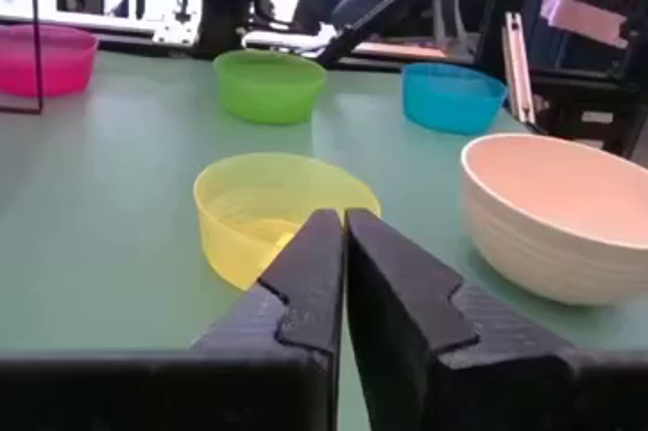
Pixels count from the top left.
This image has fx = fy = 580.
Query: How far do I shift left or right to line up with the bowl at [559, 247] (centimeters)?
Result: 14.2 cm right
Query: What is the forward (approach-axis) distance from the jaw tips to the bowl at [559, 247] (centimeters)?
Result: approx. 18.8 cm
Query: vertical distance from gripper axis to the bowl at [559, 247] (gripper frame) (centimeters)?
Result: 11.5 cm down
